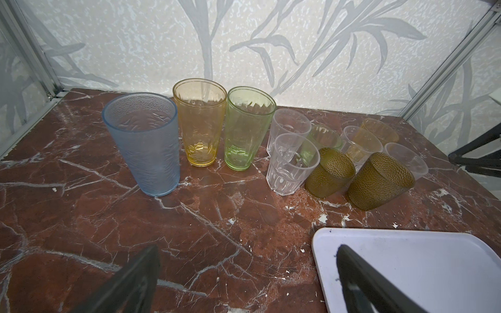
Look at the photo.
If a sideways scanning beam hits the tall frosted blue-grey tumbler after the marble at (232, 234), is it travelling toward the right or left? Left.
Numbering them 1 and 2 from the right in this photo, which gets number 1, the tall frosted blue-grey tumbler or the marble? The marble.
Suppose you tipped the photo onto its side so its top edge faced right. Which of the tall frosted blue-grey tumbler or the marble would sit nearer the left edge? The marble.
